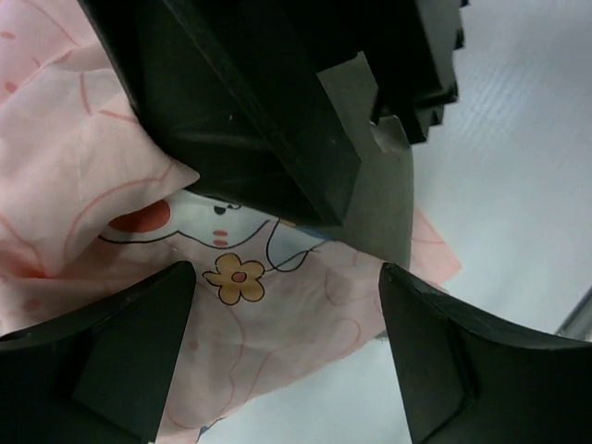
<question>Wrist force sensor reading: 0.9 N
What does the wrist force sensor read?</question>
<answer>The wrist force sensor reads 0.9 N.</answer>
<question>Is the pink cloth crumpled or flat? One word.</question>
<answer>Crumpled</answer>
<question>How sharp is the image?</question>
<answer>The image is rather soft and slightly blurry.</answer>
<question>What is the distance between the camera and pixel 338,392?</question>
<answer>0.283m.</answer>
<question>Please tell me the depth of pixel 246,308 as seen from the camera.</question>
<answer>0.155m.</answer>
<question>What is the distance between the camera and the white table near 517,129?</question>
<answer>0.206m.</answer>
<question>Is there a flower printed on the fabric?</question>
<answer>Yes, there is a yellow-orange flower printed on it.</answer>
